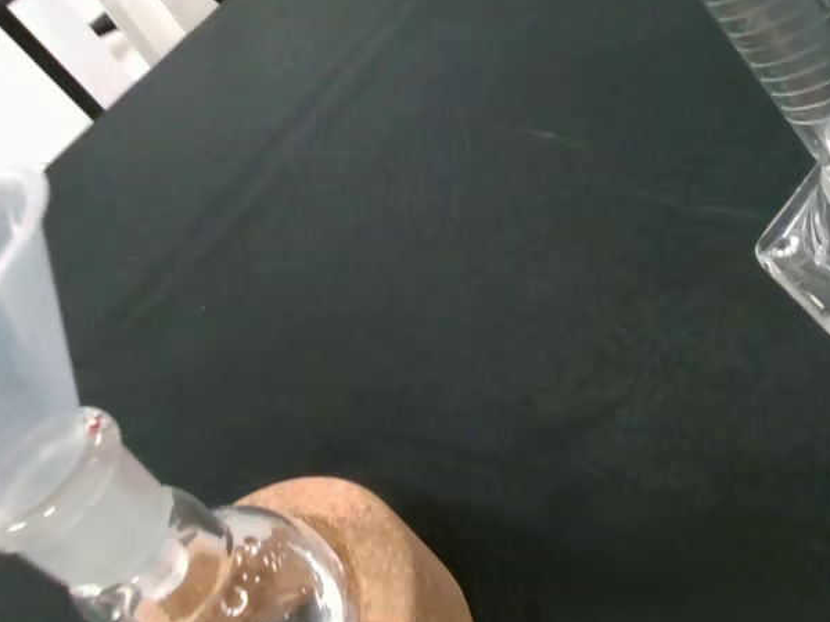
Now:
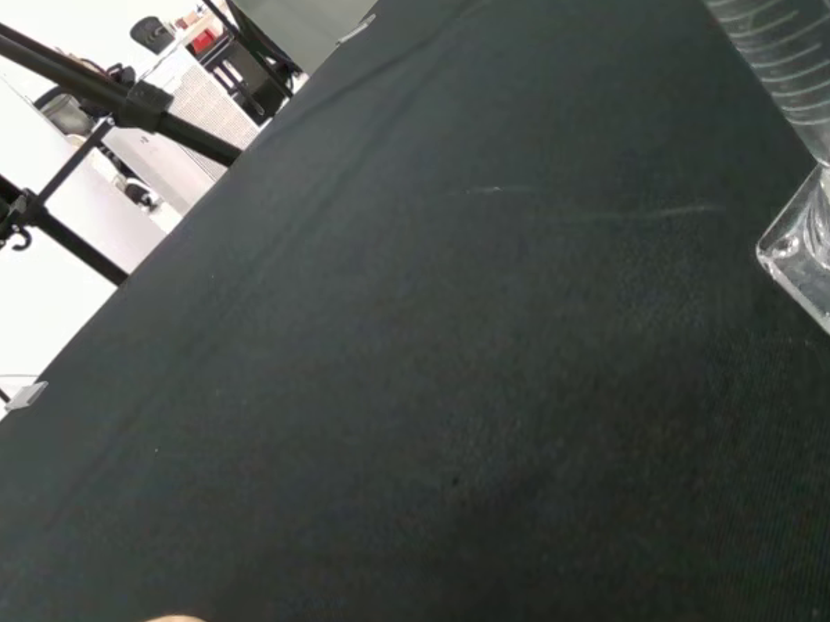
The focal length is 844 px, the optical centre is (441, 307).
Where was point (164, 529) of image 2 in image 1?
[233, 384]
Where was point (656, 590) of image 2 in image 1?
[700, 512]
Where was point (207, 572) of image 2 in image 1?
[291, 430]
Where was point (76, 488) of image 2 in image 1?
[113, 323]
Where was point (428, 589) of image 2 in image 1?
[512, 480]
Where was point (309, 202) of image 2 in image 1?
[334, 82]
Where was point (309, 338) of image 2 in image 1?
[360, 235]
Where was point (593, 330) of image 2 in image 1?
[648, 301]
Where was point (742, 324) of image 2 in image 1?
[773, 329]
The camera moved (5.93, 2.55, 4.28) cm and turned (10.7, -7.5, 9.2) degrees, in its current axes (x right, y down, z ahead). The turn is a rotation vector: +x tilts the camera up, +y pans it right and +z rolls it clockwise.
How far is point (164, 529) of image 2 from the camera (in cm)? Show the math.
In image 1: (233, 384)
Lens distortion: small
Without the rotation = (233, 384) rotated by (-10.7, 7.5, -9.2) degrees = (369, 568)
Disparity in x = 369 − 164 = 205 px
Pixels from centre = 369 − 441 = -72 px
Depth = (focal length × move right − pixels from centre × move ahead) ÷ disparity = (844 × 5.93 − (-72) × 4.28) ÷ 205 = (5004.92 − (-308.16)) ÷ 205 = 5313.08 ÷ 205 = 25.9 cm
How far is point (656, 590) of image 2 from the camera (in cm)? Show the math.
In image 1: (700, 512)
Lens distortion: small
Without the rotation = (700, 512) rotated by (-10.7, 7.5, -9.2) degrees = (895, 645)
Disparity in x = 895 − 656 = 239 px
Pixels from centre = 895 − 441 = 454 px
Depth = (focal length × move right − pixels from centre × move ahead) ÷ disparity = (844 × 5.93 − 454 × 4.28) ÷ 239 = (5004.92 − 1943.12) ÷ 239 = 3061.8 ÷ 239 = 12.8 cm
